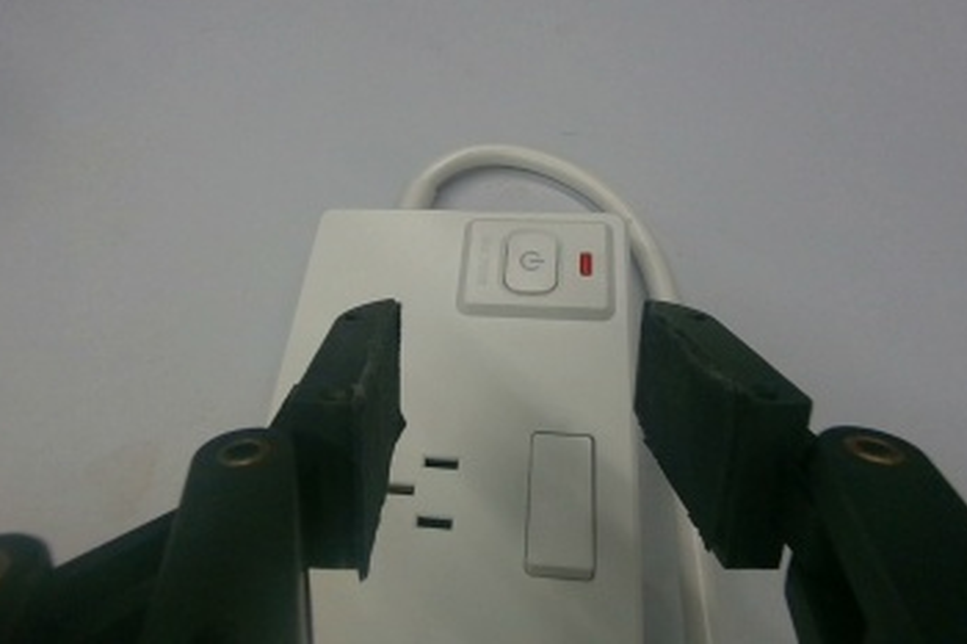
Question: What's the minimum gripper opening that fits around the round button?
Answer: ~1.3 centimeters

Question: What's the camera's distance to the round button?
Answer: ~15.3 centimeters

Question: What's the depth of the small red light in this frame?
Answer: ~15.1 centimeters

